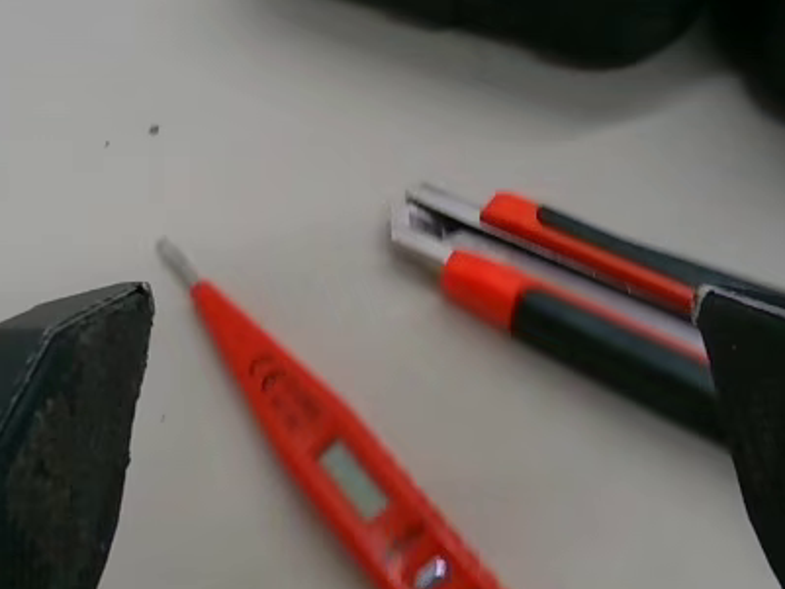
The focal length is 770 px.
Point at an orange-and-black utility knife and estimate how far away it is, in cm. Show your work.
Location: (588, 296)
Endpoints: (546, 353), (592, 227)
Apparent size = √((592 − 546)² + (353 − 227)²) = 134 px
True size ≈ 3.2 cm
Depth = focal length × true size ÷ apparent size = 770 × 3.2 ÷ 134 = 18.4 cm
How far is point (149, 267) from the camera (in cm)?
20.0
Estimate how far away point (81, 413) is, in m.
0.074
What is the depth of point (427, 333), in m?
0.192
